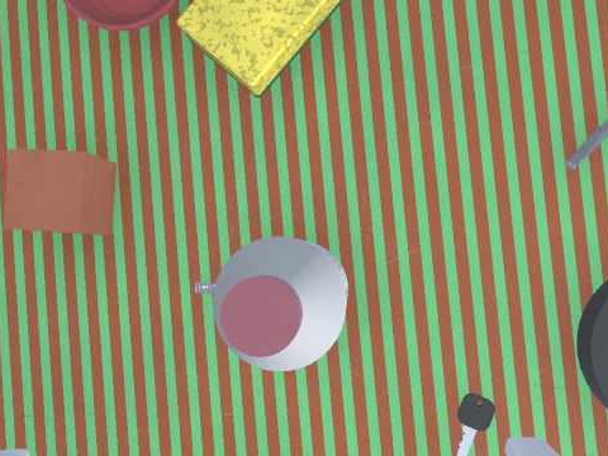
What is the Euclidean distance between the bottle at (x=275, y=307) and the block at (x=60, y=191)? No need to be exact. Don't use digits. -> Nine inches
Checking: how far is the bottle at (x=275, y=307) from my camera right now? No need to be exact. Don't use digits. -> Nine inches
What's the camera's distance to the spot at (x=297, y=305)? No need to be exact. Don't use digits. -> Nine inches
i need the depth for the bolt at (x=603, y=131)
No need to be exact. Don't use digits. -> Sixteen inches
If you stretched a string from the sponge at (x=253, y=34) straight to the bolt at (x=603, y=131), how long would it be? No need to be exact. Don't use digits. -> Nine inches
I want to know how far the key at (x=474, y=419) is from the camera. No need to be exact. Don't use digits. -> Sixteen inches
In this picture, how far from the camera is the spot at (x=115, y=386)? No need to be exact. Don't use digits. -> Seventeen inches
